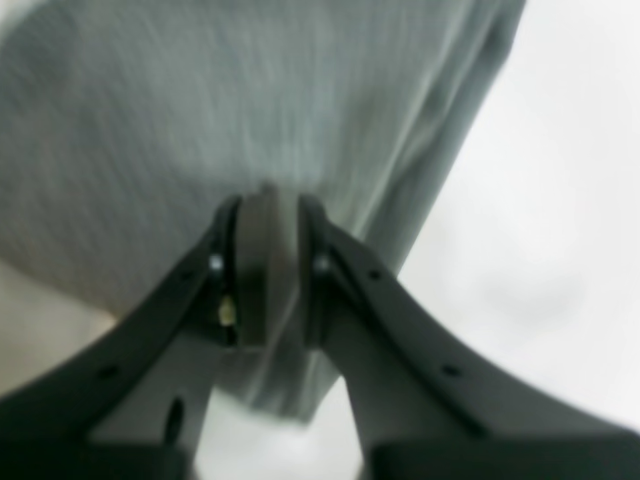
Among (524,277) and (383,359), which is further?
(524,277)

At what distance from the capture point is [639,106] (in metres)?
0.201

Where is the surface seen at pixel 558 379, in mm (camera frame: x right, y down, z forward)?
(110, 65, 182)

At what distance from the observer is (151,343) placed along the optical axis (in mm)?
61

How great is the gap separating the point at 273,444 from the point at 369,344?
0.444 ft

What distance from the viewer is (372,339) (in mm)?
70

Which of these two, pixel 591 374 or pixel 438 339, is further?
pixel 591 374

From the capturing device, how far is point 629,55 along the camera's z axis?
20.5 centimetres

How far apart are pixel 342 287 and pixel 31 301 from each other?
20.3 centimetres

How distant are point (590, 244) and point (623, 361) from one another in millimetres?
55

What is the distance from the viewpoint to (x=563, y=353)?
0.604 feet

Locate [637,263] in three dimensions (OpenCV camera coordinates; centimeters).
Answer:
(15.0, 1.1, 19.0)

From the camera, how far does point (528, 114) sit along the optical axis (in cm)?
20.3

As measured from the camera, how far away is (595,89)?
0.203 metres

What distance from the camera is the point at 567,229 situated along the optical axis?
0.193 m

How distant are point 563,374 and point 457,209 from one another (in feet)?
0.297

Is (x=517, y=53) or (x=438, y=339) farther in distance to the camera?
(x=517, y=53)

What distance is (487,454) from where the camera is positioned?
0.040m

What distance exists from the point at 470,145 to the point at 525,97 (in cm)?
3.9

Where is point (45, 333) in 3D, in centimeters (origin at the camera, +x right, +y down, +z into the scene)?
(-15.5, 5.3, 18.9)

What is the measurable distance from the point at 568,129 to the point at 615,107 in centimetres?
2.6
